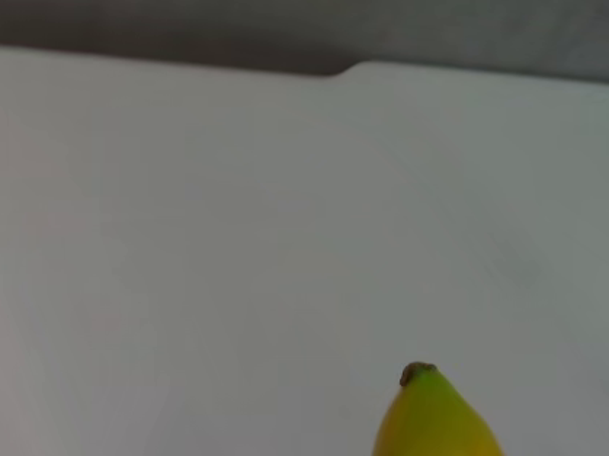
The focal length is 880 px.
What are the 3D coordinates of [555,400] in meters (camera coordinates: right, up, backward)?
(0.112, -0.077, -0.398)

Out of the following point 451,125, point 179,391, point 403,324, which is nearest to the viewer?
point 179,391

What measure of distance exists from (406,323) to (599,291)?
139 mm

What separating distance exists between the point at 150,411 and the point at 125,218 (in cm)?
9.7

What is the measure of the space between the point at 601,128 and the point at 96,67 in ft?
1.18

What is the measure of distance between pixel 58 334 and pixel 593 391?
0.809ft

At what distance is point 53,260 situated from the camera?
33.5 centimetres

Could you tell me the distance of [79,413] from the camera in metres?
0.29

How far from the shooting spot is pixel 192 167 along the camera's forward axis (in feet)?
1.36

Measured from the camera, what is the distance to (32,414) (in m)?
0.28

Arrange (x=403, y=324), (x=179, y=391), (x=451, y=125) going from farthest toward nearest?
(x=451, y=125) > (x=403, y=324) > (x=179, y=391)

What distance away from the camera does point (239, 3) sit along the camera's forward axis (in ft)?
1.72

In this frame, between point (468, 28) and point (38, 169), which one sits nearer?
point (38, 169)

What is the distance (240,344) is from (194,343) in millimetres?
20

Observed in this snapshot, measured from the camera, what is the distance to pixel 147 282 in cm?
34.8

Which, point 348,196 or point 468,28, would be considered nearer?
point 348,196

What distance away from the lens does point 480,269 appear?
0.45 metres

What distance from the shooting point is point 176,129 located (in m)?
0.43

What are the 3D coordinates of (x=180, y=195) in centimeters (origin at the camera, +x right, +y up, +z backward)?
(-5.5, 1.5, -39.6)

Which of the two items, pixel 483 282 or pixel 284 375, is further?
pixel 483 282

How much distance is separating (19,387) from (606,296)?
0.32 meters

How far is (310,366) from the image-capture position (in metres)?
0.35

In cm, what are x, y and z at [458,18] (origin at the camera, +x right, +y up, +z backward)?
(9.9, 13.6, -58.9)
